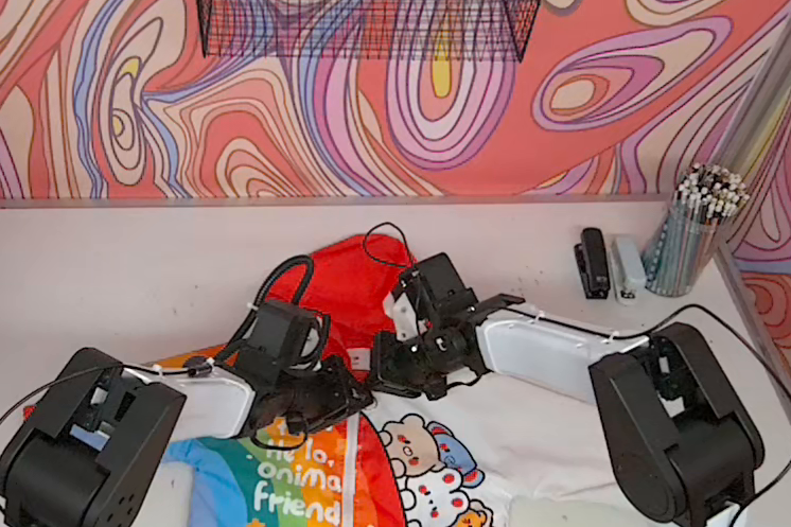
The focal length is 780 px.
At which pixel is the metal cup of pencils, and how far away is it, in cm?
(707, 200), 97.6 cm
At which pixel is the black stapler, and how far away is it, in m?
(594, 266), 1.101 m
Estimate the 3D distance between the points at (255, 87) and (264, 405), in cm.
51.7
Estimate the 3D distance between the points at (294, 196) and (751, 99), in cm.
68.4
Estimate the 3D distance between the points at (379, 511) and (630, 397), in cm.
41.3
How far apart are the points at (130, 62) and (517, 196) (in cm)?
63.9
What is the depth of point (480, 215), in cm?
119.9
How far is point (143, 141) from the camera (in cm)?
117.9
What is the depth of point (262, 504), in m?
0.898
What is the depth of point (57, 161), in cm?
120.1
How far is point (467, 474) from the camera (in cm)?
90.5
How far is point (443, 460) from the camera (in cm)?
93.2
